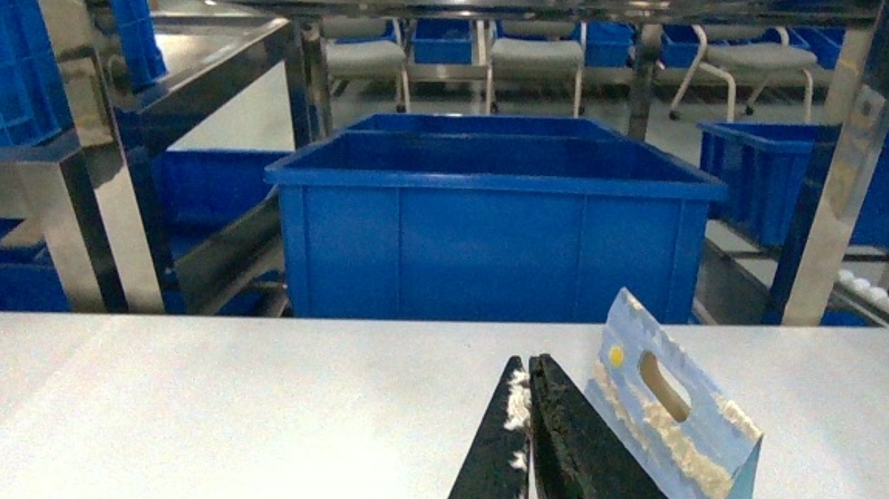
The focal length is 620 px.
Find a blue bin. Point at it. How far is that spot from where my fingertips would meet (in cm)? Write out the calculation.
Where the fingertips would meet: at (526, 376), depth ≈ 10.0 cm
Blue bin: at (407, 226), depth ≈ 64.9 cm
Forward = object depth − fingertip depth = 64.9 − 10.0 = 54.9 cm
Right of the fingertips ≈ -7.7 cm
Down from the fingertips ≈ -3.3 cm
Total distance = √(forward² + right² + down²) = √(54.9² + (-7.7)² + (-3.3)²) = 55.5 cm
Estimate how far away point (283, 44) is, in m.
1.16
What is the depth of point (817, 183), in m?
0.55
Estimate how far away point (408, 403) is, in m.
0.51
